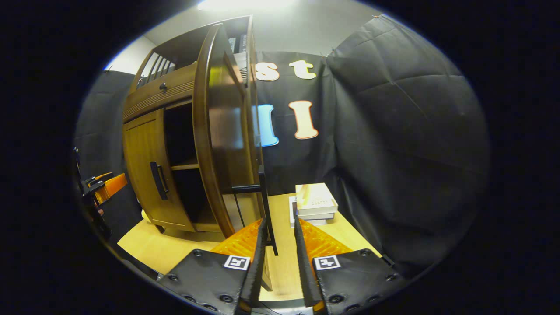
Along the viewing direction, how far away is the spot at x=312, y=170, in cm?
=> 115.2
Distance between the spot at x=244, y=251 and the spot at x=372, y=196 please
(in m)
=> 0.926
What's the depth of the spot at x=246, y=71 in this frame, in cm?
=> 34.6
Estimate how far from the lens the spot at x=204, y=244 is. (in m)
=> 0.391
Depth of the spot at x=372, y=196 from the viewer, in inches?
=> 28.9
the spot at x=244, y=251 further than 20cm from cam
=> no
